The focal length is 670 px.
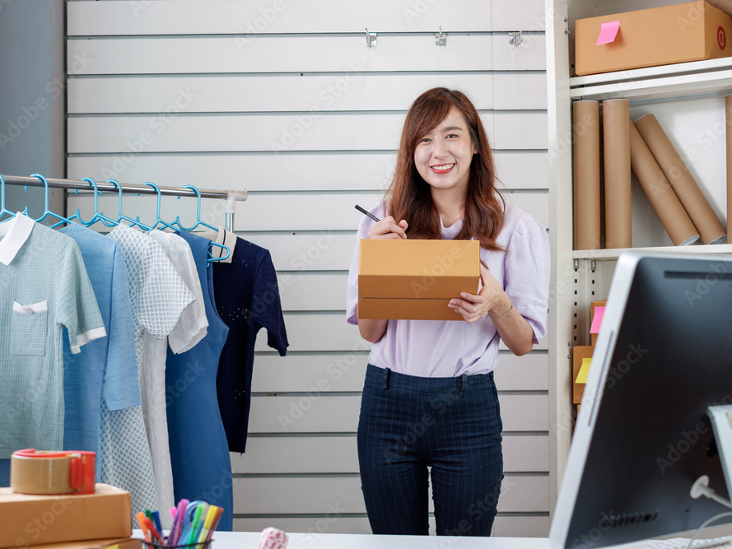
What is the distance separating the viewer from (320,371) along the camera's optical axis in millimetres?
2922

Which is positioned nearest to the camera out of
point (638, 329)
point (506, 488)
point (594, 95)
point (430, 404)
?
point (638, 329)

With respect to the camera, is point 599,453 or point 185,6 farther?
point 185,6

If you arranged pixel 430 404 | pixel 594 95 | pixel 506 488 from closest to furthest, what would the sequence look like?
pixel 430 404
pixel 594 95
pixel 506 488

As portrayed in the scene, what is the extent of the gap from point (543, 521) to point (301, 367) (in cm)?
123

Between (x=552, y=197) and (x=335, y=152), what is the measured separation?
3.72ft

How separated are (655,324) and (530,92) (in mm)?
2346

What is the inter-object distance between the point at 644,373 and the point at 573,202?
1562 mm

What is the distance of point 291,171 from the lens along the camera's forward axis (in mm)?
2931

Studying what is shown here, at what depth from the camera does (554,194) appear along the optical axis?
6.93 feet

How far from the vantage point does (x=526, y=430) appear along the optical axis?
2.89 metres

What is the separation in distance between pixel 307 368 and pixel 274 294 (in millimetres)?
724

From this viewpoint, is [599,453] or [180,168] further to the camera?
[180,168]

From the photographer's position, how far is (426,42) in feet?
9.57

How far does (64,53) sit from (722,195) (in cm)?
269

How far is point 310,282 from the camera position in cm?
292

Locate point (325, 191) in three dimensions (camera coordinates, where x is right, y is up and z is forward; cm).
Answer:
(-18, 36, 294)

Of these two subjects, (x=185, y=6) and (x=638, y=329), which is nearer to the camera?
(x=638, y=329)

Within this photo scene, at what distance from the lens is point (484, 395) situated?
173 cm

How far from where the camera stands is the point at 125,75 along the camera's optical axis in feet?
9.67

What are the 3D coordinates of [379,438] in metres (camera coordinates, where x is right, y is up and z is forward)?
(0.03, -0.42, 1.72)

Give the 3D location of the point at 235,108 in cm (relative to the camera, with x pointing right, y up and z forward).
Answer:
(-57, 73, 294)

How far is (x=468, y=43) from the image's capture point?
9.56 ft
